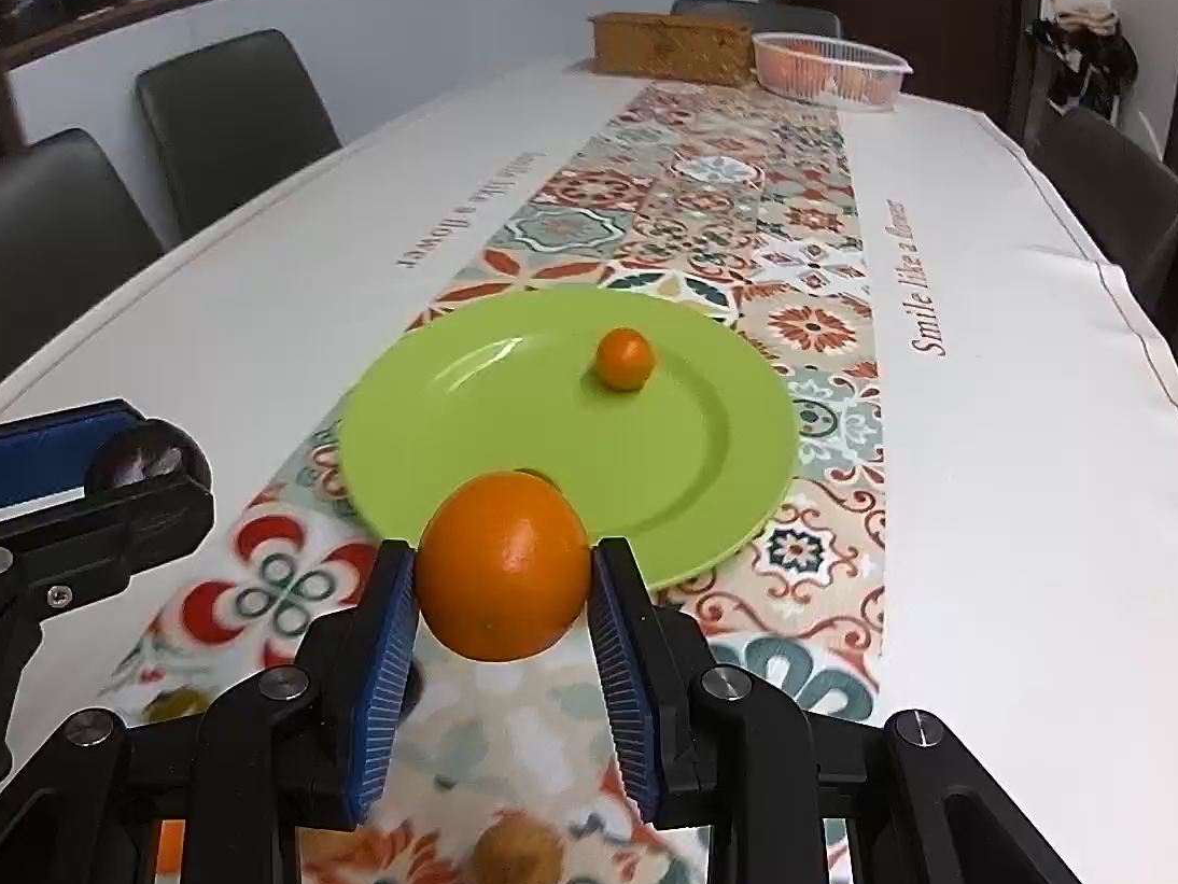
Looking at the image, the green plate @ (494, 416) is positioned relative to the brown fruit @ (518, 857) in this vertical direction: up.
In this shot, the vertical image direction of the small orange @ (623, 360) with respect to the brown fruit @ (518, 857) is up.
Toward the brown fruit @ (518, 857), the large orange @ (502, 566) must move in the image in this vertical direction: down.
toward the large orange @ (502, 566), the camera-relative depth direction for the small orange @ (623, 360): closer
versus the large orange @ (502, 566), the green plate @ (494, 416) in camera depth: farther
